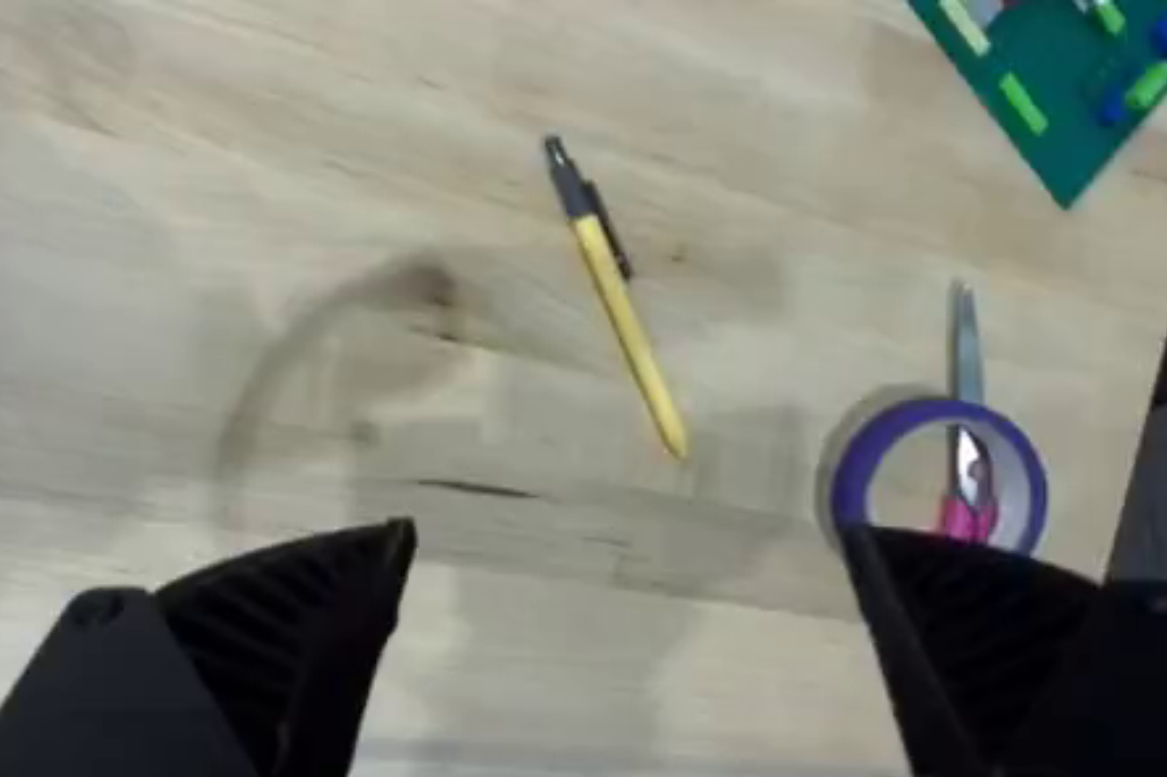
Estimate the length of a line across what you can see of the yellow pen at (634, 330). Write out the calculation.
Physical size ≈ 14.4 cm
Edge pixels: (554, 137), (686, 453)
Size in pixels = sqrt((686 - 554)^2 + (453 - 137)^2) = 342 px
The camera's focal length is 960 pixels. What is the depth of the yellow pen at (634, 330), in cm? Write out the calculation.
Distance = focal length * physical size / size in pixels = 960 * 14.4 / 342 = 40.4 cm
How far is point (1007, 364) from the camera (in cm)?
47.9
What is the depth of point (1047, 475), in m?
0.494
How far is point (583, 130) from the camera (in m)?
0.400
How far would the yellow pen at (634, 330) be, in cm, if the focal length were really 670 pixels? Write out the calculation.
Distance = focal length * physical size / size in pixels = 670 * 14.4 / 342 = 28.2 cm
